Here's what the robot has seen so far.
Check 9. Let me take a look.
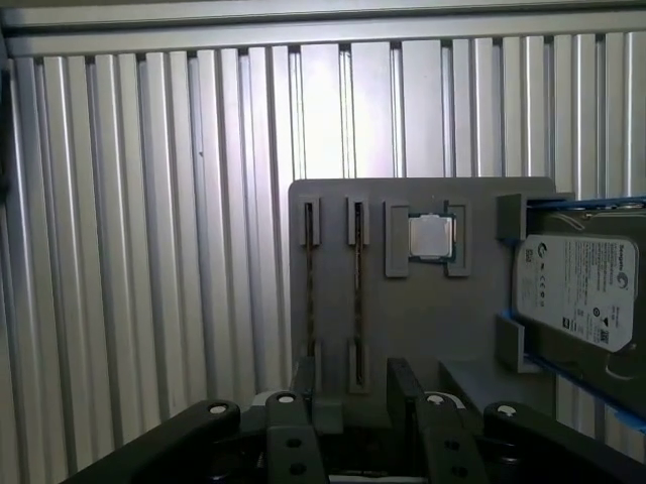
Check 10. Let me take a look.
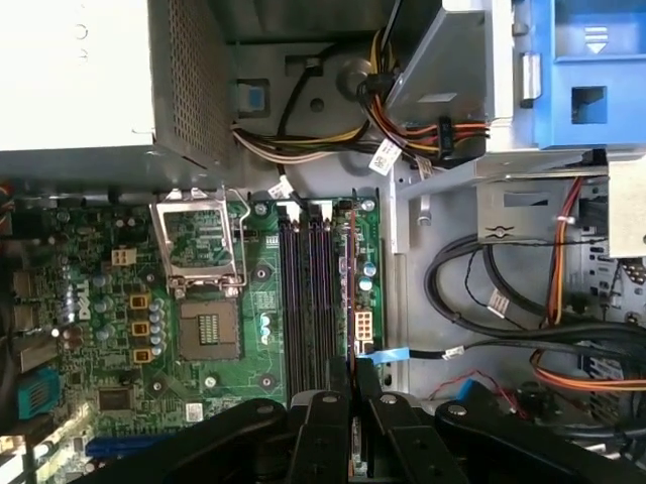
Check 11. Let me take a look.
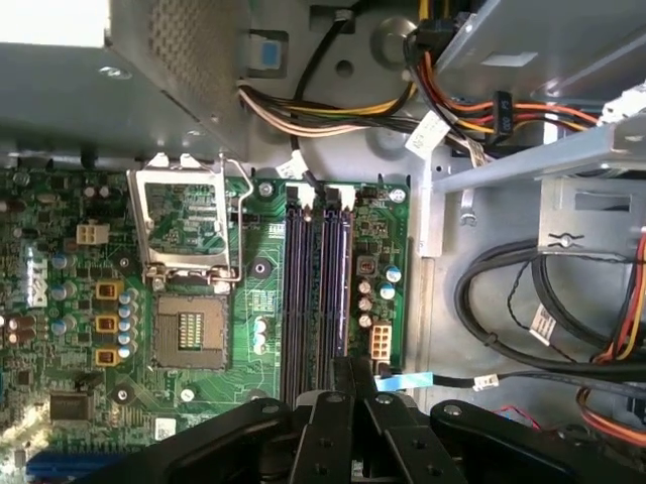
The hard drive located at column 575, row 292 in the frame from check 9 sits 22.9 centimetres from the camera.
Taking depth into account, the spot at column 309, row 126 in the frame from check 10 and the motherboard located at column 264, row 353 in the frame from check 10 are 15.8 centimetres apart.
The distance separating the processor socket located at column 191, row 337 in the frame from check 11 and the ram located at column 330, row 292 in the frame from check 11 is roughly 8.1 centimetres.
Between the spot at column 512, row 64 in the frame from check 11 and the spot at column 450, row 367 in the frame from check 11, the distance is 16.7 centimetres.
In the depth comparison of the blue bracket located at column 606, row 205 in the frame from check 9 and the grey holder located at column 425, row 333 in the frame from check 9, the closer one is the blue bracket.
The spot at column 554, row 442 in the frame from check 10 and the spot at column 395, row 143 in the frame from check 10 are 17.3 centimetres apart.
